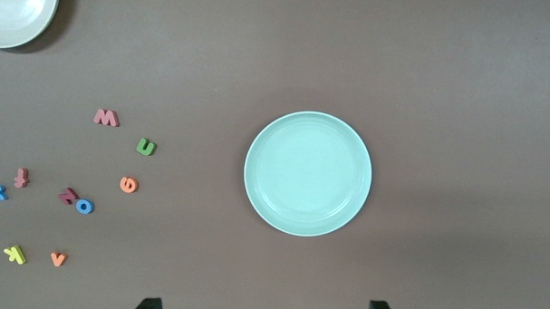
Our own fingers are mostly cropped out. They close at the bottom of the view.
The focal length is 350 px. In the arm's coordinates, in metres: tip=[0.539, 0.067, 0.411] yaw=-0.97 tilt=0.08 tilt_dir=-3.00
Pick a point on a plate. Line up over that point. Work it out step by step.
Plate: pixel (306, 169)
Going straight down, the gripper lands at: (291, 170)
Offset right in the picture: about 0.024 m
Offset up in the picture: about 0.000 m
Picture right, in the arm's axes = (cos(yaw), sin(yaw)) = (cos(-0.97), sin(-0.97)) = (0.565, -0.825)
Picture up, in the arm's axes = (-sin(yaw), cos(yaw)) = (0.825, 0.565)
Move = offset right * picture right + offset up * picture up = 0.024 * (0.565, -0.825) + 0.000 * (0.825, 0.565) = (0.014, -0.020) m
Goal = tip + move = (0.539, 0.067) + (0.014, -0.020) = (0.553, 0.047) m
Length of the move = sqrt(0.014^2 + (-0.020)^2) = 0.024 m
Lined up before moving (within 0.02 m)? 0.024 >= 0.02, so no
